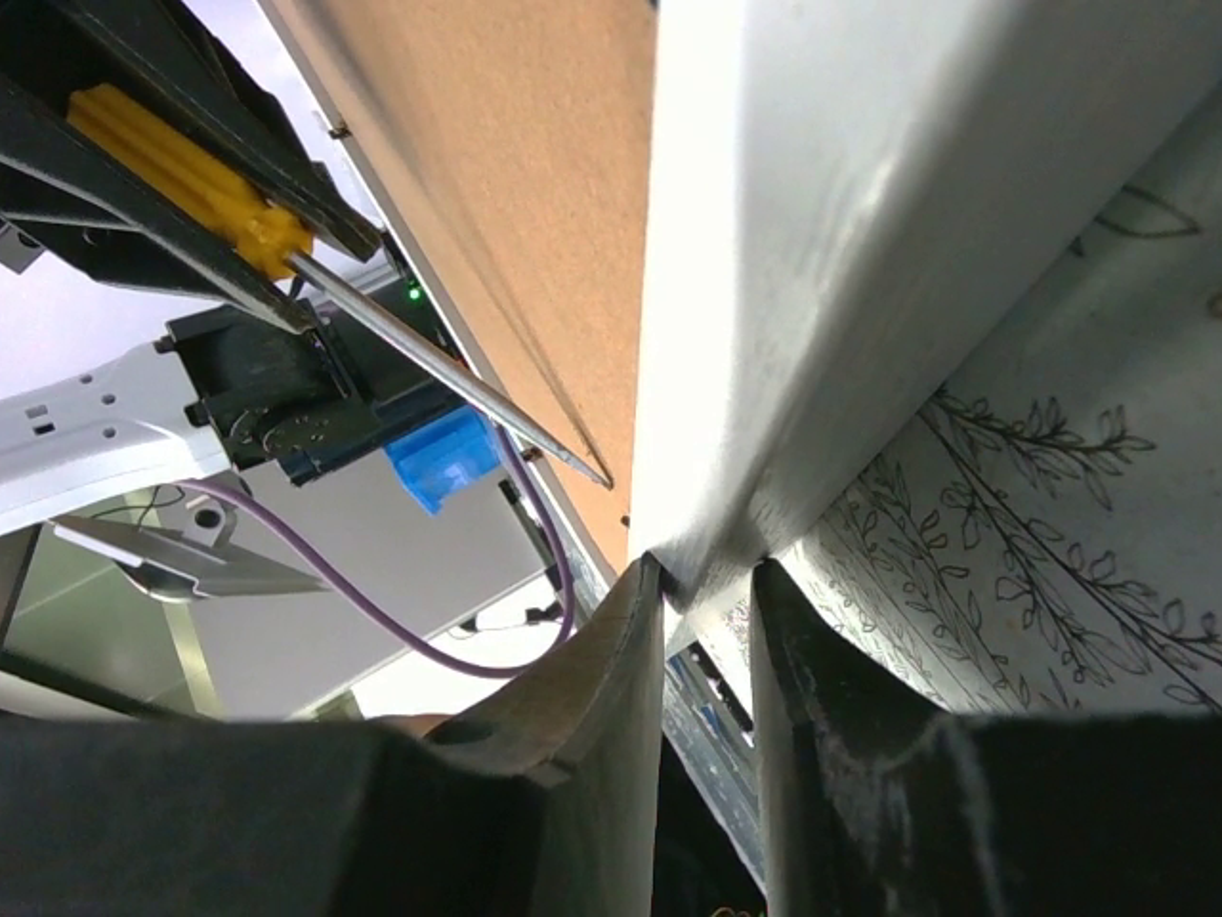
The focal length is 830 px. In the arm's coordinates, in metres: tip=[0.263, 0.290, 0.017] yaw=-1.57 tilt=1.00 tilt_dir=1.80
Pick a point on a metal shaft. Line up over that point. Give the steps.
Metal shaft: pixel (335, 287)
Where the gripper would land: (777, 529)
Error right in the image ≈ -0.107 m
Error up in the image ≈ -0.003 m
Image right, in the arm's axes = (cos(yaw), sin(yaw)) = (cos(-1.57), sin(-1.57)) = (0.001, -1.000)
Image up, in the arm's axes = (-sin(yaw), cos(yaw)) = (1.000, 0.001)
Move = error right × image right + error up × image up = -0.107 × (0.001, -1.000) + (-0.003) × (1.000, 0.001) = (-0.003, 0.107) m
Goal = tip + move = (0.263, 0.290) + (-0.003, 0.107) = (0.260, 0.397) m
Length of the move = √((-0.003)² + 0.107²) = 0.107 m
Already lined up (within 0.02 m)? 0.107 ≥ 0.02, so no
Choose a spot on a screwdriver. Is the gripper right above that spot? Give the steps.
Screwdriver: pixel (144, 142)
Where the gripper would land: (777, 529)
Error right in the image ≈ -0.145 m
Error up in the image ≈ 0.020 m
Image right, in the arm's axes = (cos(yaw), sin(yaw)) = (cos(-1.57), sin(-1.57)) = (0.001, -1.000)
Image up, in the arm's axes = (-sin(yaw), cos(yaw)) = (1.000, 0.001)
Move = error right × image right + error up × image up = -0.145 × (0.001, -1.000) + 0.020 × (1.000, 0.001) = (0.020, 0.145) m
Goal = tip + move = (0.263, 0.290) + (0.020, 0.145) = (0.283, 0.435) m
Length of the move = √(0.020² + 0.145²) = 0.146 m
Lined up (within 0.02 m)? 0.146 ≥ 0.02, so no
